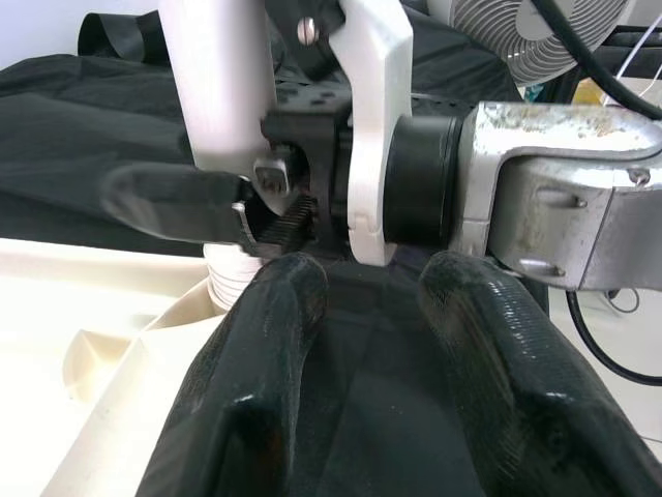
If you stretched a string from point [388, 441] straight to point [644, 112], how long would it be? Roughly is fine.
about 7 inches
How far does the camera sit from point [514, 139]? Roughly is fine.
about 5 inches
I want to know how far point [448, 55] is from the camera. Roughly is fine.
about 20 inches
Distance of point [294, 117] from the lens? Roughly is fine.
about 5 inches
